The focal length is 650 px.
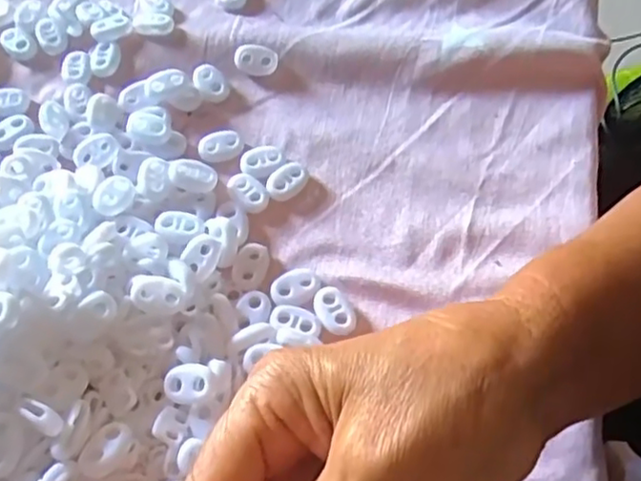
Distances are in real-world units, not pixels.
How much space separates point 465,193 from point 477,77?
2.70 inches

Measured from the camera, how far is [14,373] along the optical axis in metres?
0.237

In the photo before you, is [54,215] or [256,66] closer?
[54,215]

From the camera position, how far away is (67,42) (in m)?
0.344

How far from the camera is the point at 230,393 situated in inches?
10.19

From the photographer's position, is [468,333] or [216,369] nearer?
[468,333]

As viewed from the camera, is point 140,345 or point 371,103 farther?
point 371,103

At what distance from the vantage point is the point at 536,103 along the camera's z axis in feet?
1.116

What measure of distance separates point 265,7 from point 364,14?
2.23 inches

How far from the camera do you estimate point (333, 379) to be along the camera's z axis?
0.200 meters

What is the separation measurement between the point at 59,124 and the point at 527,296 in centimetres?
23.6

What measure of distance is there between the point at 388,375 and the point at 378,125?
0.554 feet

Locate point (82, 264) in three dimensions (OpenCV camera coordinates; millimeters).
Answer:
(-98, 10, 263)

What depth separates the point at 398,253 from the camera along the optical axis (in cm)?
30.3

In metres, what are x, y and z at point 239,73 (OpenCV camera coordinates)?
(-0.043, -0.089, 0.342)

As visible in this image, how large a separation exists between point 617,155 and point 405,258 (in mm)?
406

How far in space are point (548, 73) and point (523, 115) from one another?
0.028 m

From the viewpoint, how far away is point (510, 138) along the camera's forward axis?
13.07 inches

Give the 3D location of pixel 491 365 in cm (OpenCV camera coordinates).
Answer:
(5.0, 3.7, 19.4)

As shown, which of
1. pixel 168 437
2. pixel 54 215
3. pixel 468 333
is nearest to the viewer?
pixel 468 333

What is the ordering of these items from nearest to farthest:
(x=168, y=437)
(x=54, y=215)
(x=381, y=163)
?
(x=168, y=437) → (x=54, y=215) → (x=381, y=163)

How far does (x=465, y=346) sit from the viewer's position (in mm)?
198

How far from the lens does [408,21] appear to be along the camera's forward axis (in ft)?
1.182
